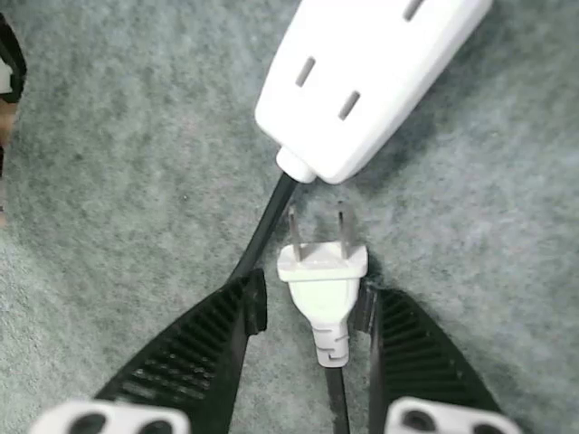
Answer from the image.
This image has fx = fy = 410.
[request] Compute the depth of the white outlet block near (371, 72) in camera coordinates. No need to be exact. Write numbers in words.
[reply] Eight centimetres
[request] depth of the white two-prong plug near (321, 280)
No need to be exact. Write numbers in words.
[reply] Eleven centimetres
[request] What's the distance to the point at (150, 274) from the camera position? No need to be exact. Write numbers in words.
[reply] Fifteen centimetres
